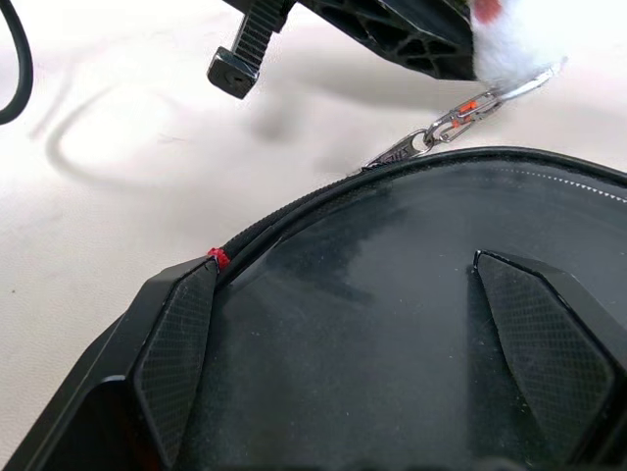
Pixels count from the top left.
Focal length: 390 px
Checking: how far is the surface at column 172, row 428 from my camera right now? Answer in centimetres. About 6.6 centimetres.
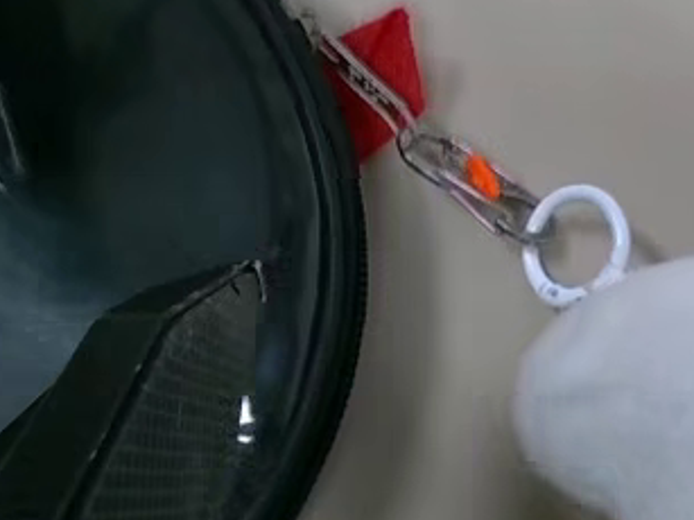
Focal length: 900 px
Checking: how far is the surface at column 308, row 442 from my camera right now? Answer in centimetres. About 14.0 centimetres.
